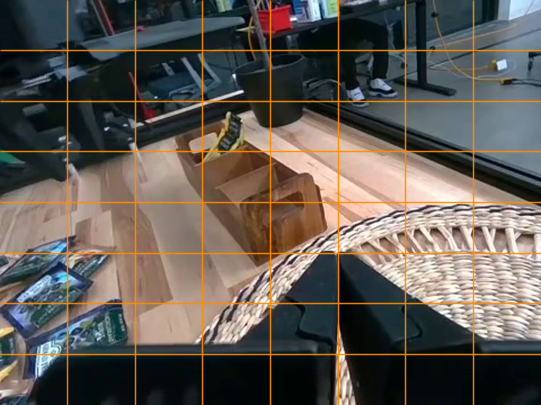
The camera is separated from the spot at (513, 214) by 293 millimeters.
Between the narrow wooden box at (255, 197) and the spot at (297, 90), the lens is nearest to the narrow wooden box at (255, 197).
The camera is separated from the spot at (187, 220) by 435 millimeters.
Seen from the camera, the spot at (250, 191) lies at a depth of 395 millimeters.
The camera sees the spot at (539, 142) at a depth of 1924 millimeters.
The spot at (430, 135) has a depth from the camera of 441 millimeters.
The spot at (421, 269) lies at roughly 273 millimeters from the camera.
